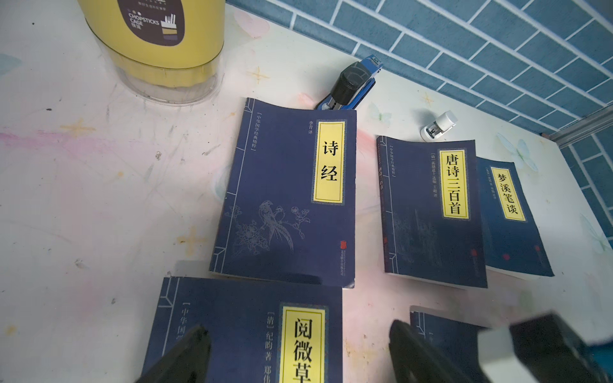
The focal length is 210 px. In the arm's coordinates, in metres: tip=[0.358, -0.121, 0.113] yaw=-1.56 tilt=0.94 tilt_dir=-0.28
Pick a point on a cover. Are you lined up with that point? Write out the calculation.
Cover: at (286, 234)
Going straight down, the gripper lands at: (266, 319)
Error right in the picture: about 0.020 m
Error up in the picture: about 0.065 m
Picture right, in the arm's axes = (cos(yaw), sin(yaw)) = (cos(-1.56), sin(-1.56)) = (0.011, -1.000)
Picture up, in the arm's axes = (-sin(yaw), cos(yaw)) = (1.000, 0.011)
Move = error right * picture right + error up * picture up = 0.020 * (0.011, -1.000) + 0.065 * (1.000, 0.011) = (0.065, -0.019) m
Target = tip + move = (0.358, -0.121) + (0.065, -0.019) = (0.423, -0.140) m
Distance to move = sqrt(0.065^2 + (-0.019)^2) = 0.068 m
Lined up (within 0.02 m)? 0.068 >= 0.02, so no
